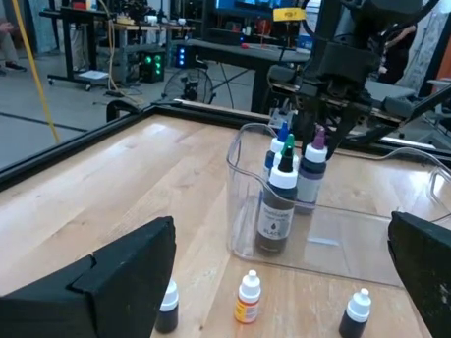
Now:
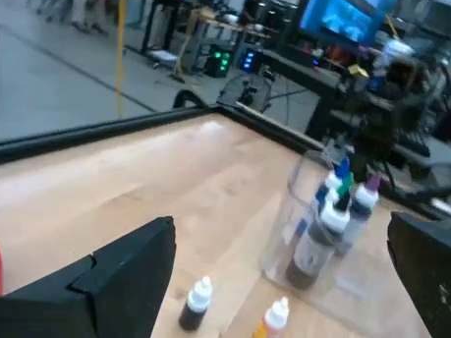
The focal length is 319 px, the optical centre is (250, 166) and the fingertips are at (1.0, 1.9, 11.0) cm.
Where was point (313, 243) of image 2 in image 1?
[271, 210]
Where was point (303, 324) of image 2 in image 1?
[283, 286]
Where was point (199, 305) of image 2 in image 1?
[169, 303]
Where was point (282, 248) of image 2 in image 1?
[243, 223]
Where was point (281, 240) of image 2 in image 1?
[240, 216]
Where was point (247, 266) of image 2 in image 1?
[215, 251]
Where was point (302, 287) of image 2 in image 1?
[273, 254]
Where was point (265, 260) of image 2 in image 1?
[231, 240]
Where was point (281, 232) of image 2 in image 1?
[241, 209]
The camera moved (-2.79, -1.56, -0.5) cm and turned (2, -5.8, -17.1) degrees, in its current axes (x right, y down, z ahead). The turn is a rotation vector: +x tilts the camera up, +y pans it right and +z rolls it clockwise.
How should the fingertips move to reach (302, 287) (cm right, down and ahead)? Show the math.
Same point in image 1: (273, 254)
Lens distortion: small
With the camera's turn undone = (273, 254) rotated by (-2, 5.8, 17.1) degrees = (276, 275)
Disparity in x = 276 − 302 = -26 px
Pixels from centre = 276 − 250 = 26 px
Depth = (focal length × move right − pixels from centre × move ahead) / disparity = (319 × (-2.79) − 26 × (-0.5)) / (-26) = (-890.01 − (-13)) / (-26) = -877.01 / (-26) = 33.7 cm
Right of the camera = (x − centre x) × depth / focal length = (302 − 250) × 33.7 / 319 = 5.5 cm
Down from the camera = (y − centre y) × depth / focal length = (287 − 166) × 33.7 / 319 = 12.8 cm
Offset = (right, down, depth) − fingertips = (5.5, 12.8, 33.7) − (1.0, 1.9, 11.0) = (4.5, 10.9, 22.7) cm
Between the fingers? no
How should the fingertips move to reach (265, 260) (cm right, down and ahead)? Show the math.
Same point in image 1: (231, 240)
Lens distortion: small
With the camera's turn undone = (231, 240) rotated by (-2, 5.8, 17.1) degrees = (240, 247)
Disparity in x = 240 − 265 = -25 px
Pixels from centre = 240 − 250 = -10 px
Depth = (focal length × move right − pixels from centre × move ahead) / disparity = (319 × (-2.79) − (-10) × (-0.5)) / (-25) = (-890.01 − 5) / (-25) = -895.01 / (-25) = 35.8 cm
Right of the camera ≈ 1.8 cm
Down from the camera ≈ 10.7 cm
Offset = (right, down, depth) − fingertips = (1.8, 10.7, 35.8) − (1.0, 1.9, 11.0) = (0.8, 8.8, 24.8) cm
Between the fingers? no
